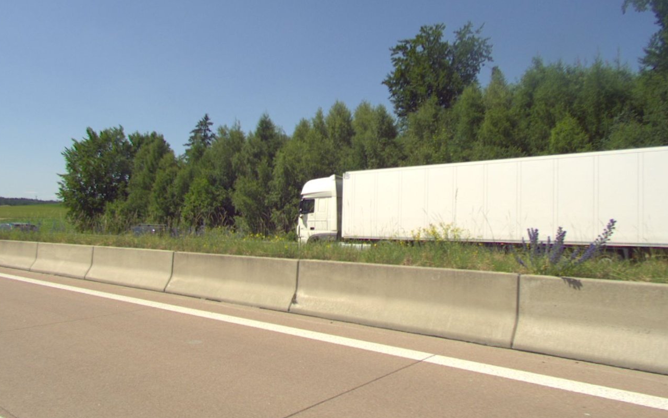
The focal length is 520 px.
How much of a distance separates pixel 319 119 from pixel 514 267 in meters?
49.9

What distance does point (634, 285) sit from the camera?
17.6ft

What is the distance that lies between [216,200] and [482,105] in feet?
103

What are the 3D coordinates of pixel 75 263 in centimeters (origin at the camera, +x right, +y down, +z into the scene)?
(-667, 138, 1313)

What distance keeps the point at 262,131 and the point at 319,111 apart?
298 inches

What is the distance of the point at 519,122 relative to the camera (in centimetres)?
4298

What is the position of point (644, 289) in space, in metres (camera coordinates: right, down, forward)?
(3.08, 0.77, 5.32)

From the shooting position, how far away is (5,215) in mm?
18597

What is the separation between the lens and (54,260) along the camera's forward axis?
45.6ft

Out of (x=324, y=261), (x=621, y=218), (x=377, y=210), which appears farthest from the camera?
(x=377, y=210)

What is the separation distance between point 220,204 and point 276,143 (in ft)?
31.8

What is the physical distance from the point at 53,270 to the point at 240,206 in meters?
37.3

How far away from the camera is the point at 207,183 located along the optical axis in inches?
2366

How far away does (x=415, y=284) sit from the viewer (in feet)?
22.7

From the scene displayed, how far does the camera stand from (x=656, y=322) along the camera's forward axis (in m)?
5.17

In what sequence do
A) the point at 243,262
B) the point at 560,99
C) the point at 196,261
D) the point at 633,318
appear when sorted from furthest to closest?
the point at 560,99 > the point at 196,261 > the point at 243,262 > the point at 633,318

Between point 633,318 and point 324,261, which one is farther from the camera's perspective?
point 324,261

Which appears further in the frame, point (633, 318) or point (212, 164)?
point (212, 164)

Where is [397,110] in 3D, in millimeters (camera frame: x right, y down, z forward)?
(7413, -11262, 61496)

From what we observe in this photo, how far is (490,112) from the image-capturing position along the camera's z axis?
1561 inches

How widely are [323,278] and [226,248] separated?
306 centimetres

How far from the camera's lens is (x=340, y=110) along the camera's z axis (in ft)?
183

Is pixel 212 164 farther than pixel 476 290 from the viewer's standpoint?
Yes
